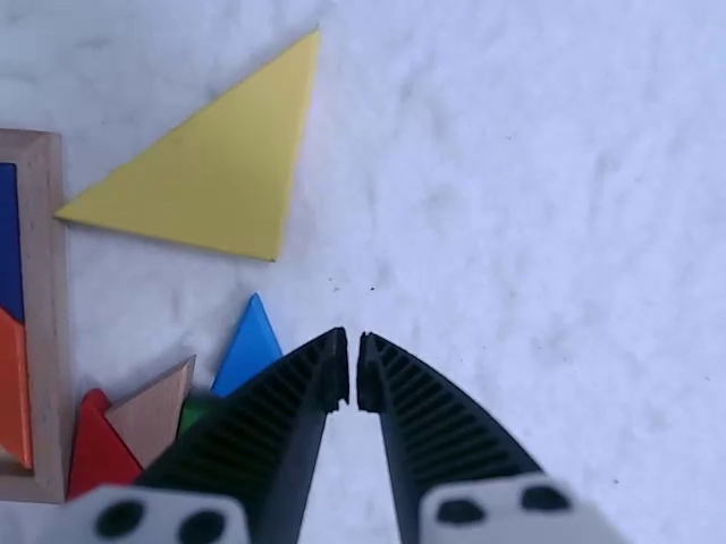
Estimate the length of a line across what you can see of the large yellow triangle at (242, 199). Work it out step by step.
Real size ≈ 4.7 cm
Endpoints: (186, 120), (279, 252)
Apparent size = √((279 - 186)² + (252 - 120)²) = 161 px
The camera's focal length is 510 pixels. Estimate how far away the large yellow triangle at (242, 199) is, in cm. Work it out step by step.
Distance from the camera = focal length · real size / apparent size = 510 · 4.7 / 161 = 14.9 cm
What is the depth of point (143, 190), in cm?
15.5
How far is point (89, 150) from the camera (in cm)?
16.1
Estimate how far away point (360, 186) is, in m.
0.162
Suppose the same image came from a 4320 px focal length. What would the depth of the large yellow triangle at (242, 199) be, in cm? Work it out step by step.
Distance from the camera = focal length · real size / apparent size = 4320 · 4.7 / 161 = 126.1 cm
